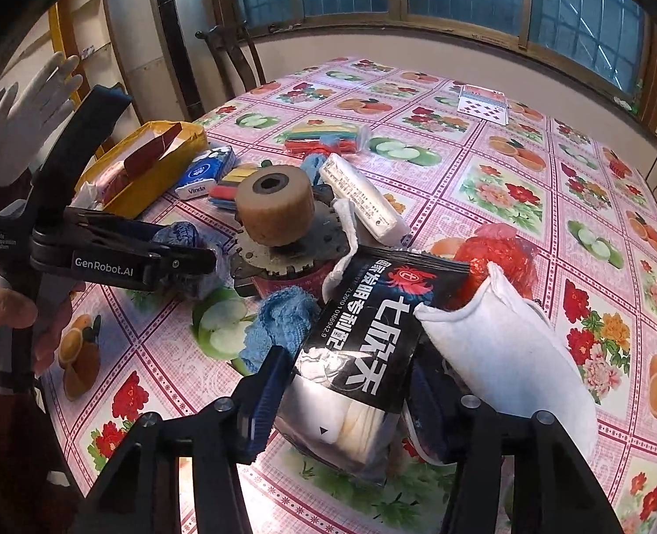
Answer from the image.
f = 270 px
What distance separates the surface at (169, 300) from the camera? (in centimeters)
18.7 cm

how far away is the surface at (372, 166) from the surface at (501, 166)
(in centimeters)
15.6 cm

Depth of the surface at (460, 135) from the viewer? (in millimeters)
298 mm

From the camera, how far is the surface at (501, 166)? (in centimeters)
25.2 cm

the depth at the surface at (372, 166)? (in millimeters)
257 mm

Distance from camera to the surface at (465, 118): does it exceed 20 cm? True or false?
true

